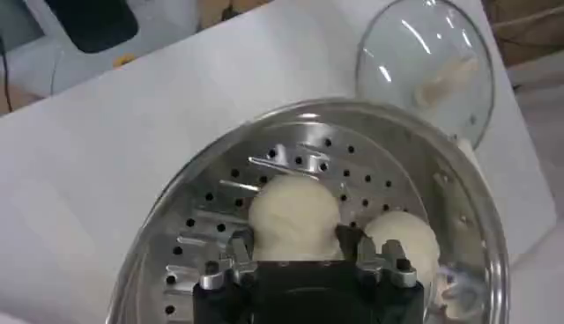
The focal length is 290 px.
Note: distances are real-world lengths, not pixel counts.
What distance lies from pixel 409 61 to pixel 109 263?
528 millimetres

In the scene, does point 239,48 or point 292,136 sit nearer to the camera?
point 292,136

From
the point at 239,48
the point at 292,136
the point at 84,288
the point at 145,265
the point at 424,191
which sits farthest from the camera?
the point at 239,48

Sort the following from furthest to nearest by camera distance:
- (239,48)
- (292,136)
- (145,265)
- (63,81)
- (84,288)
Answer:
(63,81) > (239,48) > (84,288) > (292,136) > (145,265)

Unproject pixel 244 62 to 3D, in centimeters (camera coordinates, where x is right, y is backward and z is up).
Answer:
(-5.6, -40.1, 14.5)

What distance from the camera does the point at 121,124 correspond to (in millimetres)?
350

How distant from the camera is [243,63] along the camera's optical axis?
1.314 feet

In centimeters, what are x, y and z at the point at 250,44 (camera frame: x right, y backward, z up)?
(-4.8, -40.3, 17.1)

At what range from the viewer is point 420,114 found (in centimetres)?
48.7

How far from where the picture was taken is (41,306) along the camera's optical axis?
12.58 inches

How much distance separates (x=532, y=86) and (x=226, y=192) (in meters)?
1.476

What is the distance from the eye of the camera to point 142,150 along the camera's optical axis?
14.07 inches

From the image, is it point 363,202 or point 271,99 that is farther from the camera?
point 271,99

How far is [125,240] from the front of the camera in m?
0.349

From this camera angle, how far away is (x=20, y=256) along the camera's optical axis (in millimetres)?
316

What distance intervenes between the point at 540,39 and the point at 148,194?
154.4 centimetres

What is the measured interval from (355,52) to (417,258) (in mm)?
333

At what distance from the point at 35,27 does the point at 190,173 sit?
2.984ft

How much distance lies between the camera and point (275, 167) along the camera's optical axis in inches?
9.88

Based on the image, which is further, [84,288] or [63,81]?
[63,81]

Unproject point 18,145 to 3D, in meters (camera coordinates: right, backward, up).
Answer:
(-0.293, -0.316, 0.024)

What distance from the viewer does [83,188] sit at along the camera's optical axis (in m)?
0.336

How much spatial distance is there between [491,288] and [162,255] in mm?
278
